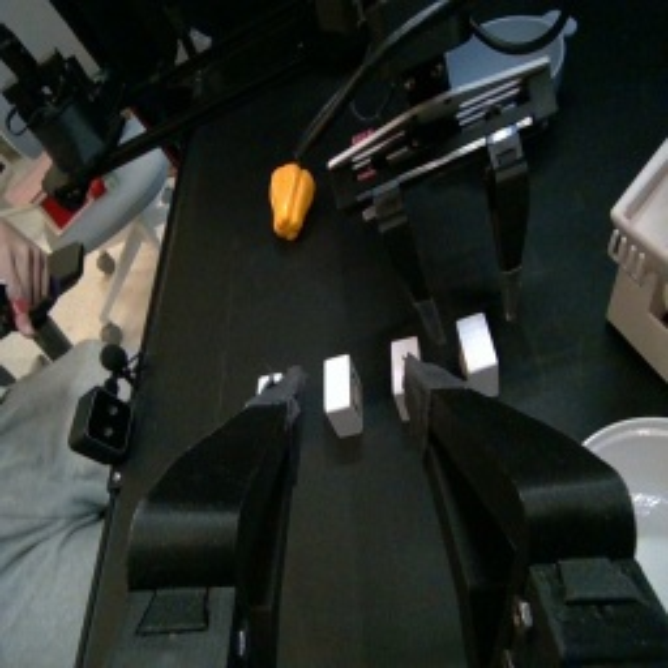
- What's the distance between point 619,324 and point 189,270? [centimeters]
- approx. 43.7 centimeters
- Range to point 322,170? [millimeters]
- approx. 501 millimeters
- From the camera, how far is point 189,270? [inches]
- approx. 19.7 inches
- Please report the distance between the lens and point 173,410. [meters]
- approx. 0.398 meters
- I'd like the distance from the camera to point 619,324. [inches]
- approx. 11.0 inches
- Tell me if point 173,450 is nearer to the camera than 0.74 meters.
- yes
